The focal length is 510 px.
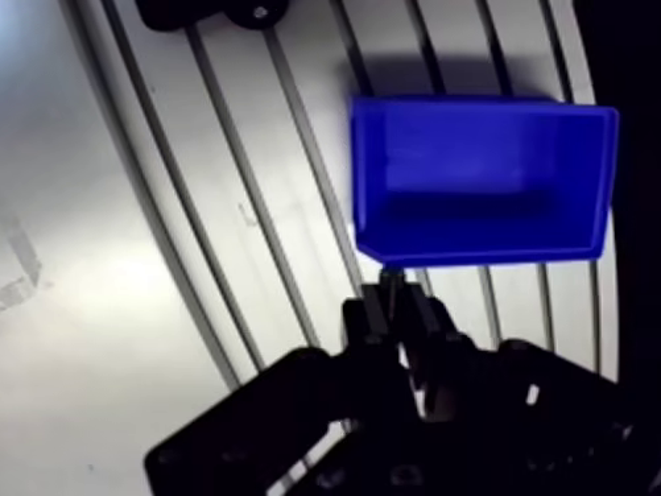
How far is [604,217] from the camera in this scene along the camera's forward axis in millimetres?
304

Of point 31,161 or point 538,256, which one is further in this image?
point 31,161

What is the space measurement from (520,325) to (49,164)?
0.403 m

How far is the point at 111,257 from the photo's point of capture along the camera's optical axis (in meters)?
0.365

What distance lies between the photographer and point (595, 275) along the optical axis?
40.4cm

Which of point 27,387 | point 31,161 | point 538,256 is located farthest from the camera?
point 27,387

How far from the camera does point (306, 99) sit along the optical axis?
340 millimetres

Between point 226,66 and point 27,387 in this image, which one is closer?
point 226,66

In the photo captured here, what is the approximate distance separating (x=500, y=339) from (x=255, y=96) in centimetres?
28.2

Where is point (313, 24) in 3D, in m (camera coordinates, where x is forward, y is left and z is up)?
(0.322, 0.010, 0.153)

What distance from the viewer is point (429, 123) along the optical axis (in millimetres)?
348

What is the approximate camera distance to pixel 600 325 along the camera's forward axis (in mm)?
419

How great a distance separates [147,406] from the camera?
419 mm

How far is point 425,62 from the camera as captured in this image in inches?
13.38

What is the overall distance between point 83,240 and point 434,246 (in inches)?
10.21

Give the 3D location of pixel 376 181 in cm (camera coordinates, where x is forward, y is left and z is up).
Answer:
(34.5, -3.2, 4.6)

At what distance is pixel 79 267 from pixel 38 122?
119mm
